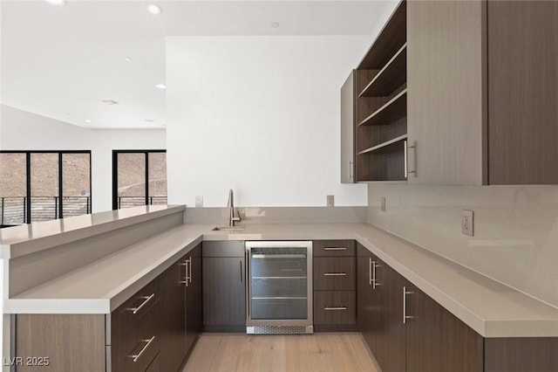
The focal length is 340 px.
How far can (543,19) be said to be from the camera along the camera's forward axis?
1.05 meters

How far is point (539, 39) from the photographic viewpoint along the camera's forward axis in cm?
106

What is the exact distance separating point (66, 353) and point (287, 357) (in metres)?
1.58

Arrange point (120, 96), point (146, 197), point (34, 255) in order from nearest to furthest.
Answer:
point (34, 255)
point (120, 96)
point (146, 197)

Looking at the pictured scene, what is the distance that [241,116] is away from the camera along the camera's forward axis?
3363 mm

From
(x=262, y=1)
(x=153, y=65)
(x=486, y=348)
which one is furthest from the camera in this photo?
(x=153, y=65)

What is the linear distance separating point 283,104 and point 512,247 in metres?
2.46

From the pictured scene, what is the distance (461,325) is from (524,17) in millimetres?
996

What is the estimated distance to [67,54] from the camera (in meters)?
3.66

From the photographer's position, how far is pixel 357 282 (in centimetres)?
268

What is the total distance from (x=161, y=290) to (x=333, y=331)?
1.57 meters

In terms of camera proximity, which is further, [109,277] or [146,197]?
[146,197]

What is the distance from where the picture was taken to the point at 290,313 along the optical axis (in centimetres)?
272

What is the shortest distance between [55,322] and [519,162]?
1.63 m

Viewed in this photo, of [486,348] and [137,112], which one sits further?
[137,112]

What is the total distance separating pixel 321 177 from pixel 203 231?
126cm

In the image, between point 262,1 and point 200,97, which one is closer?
point 262,1

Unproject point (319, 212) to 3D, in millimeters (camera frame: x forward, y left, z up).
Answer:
(3330, -395, -259)

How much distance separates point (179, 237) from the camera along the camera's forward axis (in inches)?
98.8

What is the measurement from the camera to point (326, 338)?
268cm

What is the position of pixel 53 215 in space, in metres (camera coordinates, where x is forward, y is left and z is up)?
(7.92, 5.22, -0.68)

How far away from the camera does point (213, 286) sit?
269cm

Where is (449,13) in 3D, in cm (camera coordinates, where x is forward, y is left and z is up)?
(126, -63, 64)
